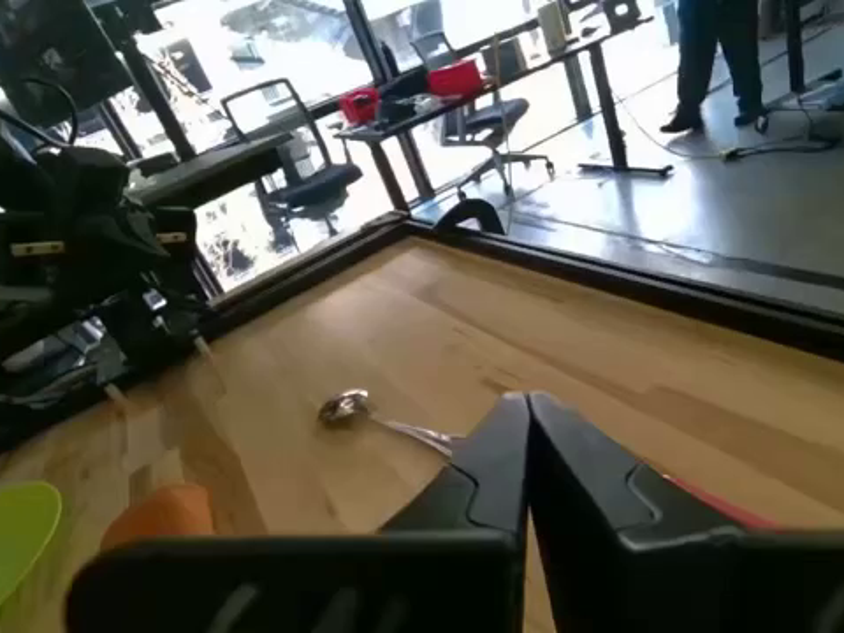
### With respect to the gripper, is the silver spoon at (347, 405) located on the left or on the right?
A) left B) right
A

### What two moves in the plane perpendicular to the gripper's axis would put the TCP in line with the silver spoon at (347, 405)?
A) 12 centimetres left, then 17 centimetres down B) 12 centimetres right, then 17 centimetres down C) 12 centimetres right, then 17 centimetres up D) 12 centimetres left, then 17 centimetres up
A

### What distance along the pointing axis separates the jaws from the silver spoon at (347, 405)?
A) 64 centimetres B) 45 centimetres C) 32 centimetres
C

